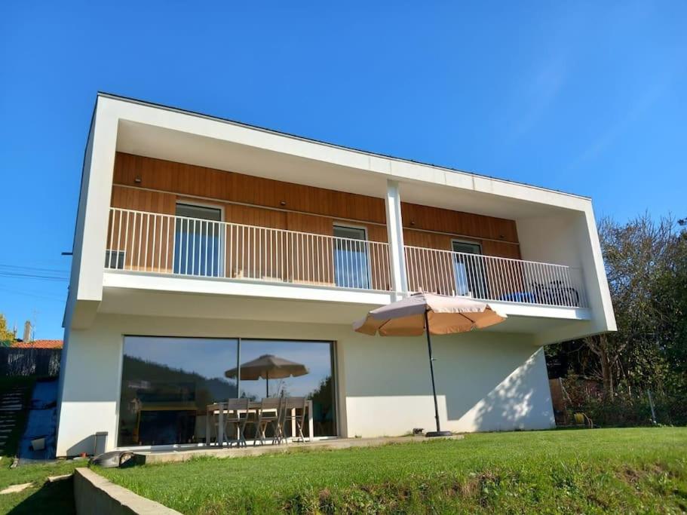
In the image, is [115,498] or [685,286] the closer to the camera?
[115,498]

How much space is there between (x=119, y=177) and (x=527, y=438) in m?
8.77

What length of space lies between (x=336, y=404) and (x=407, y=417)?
1.76 meters

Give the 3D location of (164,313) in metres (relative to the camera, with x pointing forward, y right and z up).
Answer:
(9.91, -3.44, -1.07)

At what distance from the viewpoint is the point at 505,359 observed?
13.7m

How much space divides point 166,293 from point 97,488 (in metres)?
4.89

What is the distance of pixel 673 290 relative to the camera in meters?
15.3

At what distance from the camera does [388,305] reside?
9.30 metres

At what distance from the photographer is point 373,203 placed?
42.9 ft

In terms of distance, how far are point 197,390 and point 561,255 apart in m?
9.76

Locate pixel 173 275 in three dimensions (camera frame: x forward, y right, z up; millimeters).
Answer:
(8750, -2881, -306)

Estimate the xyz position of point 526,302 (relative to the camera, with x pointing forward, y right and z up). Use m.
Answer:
(12.01, 4.25, -1.05)

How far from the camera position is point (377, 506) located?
13.1 ft

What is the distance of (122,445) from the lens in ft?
30.5

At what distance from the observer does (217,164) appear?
10.9m

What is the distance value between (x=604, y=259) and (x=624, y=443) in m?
13.1

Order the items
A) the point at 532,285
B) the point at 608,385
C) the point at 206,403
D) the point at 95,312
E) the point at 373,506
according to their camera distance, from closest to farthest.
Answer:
the point at 373,506, the point at 95,312, the point at 206,403, the point at 532,285, the point at 608,385

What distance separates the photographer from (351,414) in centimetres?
1130

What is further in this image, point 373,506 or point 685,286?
point 685,286

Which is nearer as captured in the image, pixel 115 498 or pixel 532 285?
pixel 115 498

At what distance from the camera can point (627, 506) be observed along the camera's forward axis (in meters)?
4.48

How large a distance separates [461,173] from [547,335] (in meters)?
5.10

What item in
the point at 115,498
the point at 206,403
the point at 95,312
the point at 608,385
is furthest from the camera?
the point at 608,385
